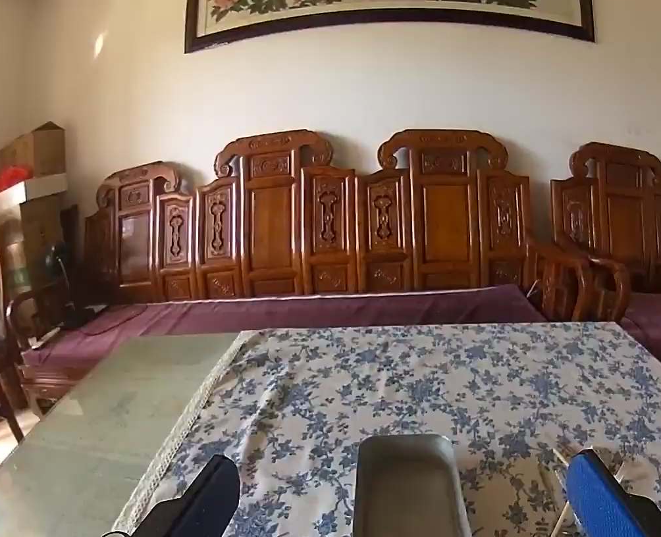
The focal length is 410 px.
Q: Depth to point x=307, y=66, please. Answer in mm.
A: Maybe 1601 millimeters.
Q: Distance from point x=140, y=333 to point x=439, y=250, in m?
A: Roughly 1.204 meters in a straight line.
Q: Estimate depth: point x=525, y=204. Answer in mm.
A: 1504 millimeters from the camera.
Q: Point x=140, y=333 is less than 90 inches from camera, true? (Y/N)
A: Y
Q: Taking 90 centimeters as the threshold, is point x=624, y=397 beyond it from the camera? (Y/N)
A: N
